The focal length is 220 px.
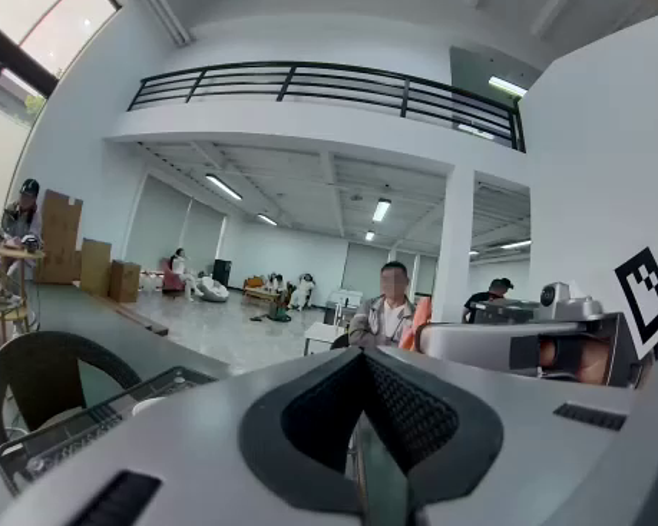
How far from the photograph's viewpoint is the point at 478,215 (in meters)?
3.33

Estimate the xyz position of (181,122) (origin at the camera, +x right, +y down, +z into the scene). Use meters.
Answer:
(-1.879, -1.666, 2.134)

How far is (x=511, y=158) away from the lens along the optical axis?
1.69 meters

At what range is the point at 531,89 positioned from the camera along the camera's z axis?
1.43 m

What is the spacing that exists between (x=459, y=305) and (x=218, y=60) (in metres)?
4.46

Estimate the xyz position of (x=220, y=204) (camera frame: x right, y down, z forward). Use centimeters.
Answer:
(-311.8, -161.0, 578.4)

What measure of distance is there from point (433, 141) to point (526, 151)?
1.23m

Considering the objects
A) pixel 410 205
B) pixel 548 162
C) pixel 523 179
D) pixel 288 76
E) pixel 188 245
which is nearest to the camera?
pixel 548 162

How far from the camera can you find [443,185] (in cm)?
259.8

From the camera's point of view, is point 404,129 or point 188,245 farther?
point 188,245

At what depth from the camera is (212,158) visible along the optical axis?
2.91 m

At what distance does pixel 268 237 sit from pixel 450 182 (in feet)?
16.55

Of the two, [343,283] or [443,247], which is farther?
[343,283]

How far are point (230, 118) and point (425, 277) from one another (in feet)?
18.02

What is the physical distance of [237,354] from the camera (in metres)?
2.73

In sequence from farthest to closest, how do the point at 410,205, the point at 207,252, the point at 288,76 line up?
the point at 207,252 > the point at 410,205 > the point at 288,76

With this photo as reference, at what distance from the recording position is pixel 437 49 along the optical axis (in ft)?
6.93

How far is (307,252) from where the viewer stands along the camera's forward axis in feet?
19.24

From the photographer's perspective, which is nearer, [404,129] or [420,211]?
[404,129]

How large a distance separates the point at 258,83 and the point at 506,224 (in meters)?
4.75

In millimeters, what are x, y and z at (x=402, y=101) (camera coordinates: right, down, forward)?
(817, -1908, 2044)

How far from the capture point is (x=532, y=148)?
1578 millimetres

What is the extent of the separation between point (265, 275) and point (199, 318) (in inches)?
95.75
